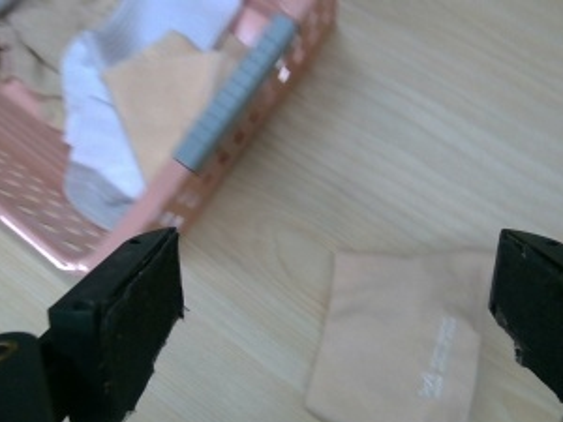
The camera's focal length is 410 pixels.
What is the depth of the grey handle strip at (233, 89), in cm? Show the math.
Real size ≈ 1.2 cm
Edge pixels: (224, 83), (249, 100)
Apparent size = sqrt((249 - 224)^2 + (100 - 83)^2) = 30 px
Distance = focal length * real size / apparent size = 410 * 1.2 / 30 = 16.4 cm
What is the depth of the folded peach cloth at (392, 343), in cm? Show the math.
Real size ≈ 9.0 cm
Edge pixels: (320, 332), (480, 358)
Apparent size = sqrt((480 - 320)^2 + (358 - 332)^2) = 162 px
Distance = focal length * real size / apparent size = 410 * 9.0 / 162 = 22.8 cm
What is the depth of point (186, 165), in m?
0.17
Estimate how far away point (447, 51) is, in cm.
25.3
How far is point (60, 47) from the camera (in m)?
0.25
